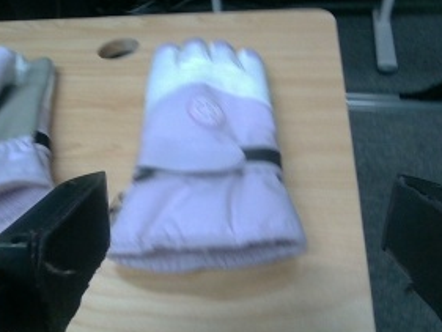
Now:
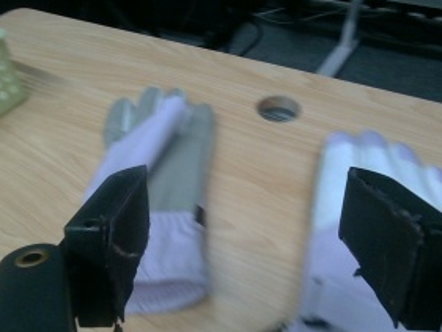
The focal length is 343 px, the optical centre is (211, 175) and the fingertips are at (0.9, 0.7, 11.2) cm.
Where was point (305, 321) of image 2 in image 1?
[136, 177]
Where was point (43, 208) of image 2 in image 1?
out of view
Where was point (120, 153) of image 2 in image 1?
out of view
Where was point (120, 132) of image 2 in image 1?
out of view
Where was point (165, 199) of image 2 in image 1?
[2, 133]
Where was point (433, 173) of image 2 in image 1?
[243, 52]
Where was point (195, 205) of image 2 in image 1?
[34, 130]
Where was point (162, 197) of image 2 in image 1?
out of view
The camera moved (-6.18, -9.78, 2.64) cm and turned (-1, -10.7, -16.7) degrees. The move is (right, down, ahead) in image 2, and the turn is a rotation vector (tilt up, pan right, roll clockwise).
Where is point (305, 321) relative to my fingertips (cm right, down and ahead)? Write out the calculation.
Same point in image 1: (136, 177)
Lens distortion: small
With the camera's turn undone = (136, 177) rotated by (1, 10.7, 16.7) degrees = (204, 159)
Disparity in y = 159 - 321 = -162 px
Pixels from centre = 159 - 175 = -16 px
Depth = (focal length × move down - pixels from centre × move ahead) / disparity = (343 × (-9.78) - (-16) × 2.64) / (-162) = (-3354.54 - (-42.24)) / (-162) = -3312.3 / (-162) = 20.4 cm
Right of the camera = (x - centre x) × depth / focal length = (305 - 211) × 20.4 / 343 = 5.6 cm
Down from the camera = (y - centre y) × depth / focal length = (321 - 175) × 20.4 / 343 = 8.7 cm
Offset = (right, down, depth) - fingertips = (5.6, 8.7, 20.4) - (0.9, 0.7, 11.2) = (4.7, 8.0, 9.2) cm
Would closing now pinch that exact spot? no
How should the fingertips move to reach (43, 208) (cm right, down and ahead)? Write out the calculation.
Same point in image 1: out of view, so can't triangulate
Estimated depth ≈ 31.0 cm
Right of the camera = (x - centre x) × depth / focal length = (43 - 211) × 31.0 / 343 = -15.2 cm
Down from the camera = (y - centre y) × depth / focal length = (208 - 175) × 31.0 / 343 = 3.0 cm
Offset = (right, down, depth) - fingertips = (-15.2, 3.0, 31.0) - (0.9, 0.7, 11.2) = (-16.1, 2.3, 19.8) cm
Would closing now pinch that exact spot? no
